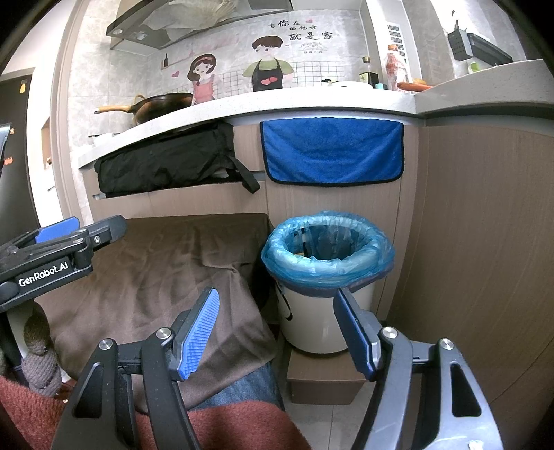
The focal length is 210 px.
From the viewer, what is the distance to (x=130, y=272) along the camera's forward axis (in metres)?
0.356

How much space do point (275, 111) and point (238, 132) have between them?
0.371ft

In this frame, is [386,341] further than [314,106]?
No

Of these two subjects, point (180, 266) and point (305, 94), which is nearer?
point (180, 266)

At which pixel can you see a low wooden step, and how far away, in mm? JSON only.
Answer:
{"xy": [325, 377], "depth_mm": 407}

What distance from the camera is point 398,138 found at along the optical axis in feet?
1.393

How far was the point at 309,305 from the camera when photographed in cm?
38.8

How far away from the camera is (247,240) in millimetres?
453

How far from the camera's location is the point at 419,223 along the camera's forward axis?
0.463 meters

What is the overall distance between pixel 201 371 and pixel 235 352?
0.065 m

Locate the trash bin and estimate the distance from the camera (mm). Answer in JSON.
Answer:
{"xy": [319, 311], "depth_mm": 386}

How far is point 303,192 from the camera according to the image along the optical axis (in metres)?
0.546

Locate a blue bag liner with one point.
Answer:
(329,260)

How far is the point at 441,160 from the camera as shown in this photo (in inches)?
12.92

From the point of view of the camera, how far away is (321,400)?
0.489 meters

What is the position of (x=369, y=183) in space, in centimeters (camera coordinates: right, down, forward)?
(23.8, -12.9, 49.2)

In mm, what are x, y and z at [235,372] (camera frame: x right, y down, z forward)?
(-51, 175, 227)

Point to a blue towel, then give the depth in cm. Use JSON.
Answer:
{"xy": [332, 152], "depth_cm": 47.7}

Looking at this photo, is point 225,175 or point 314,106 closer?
point 314,106

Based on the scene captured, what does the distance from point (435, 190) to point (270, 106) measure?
0.431 m

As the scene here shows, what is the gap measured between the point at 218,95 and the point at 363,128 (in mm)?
907
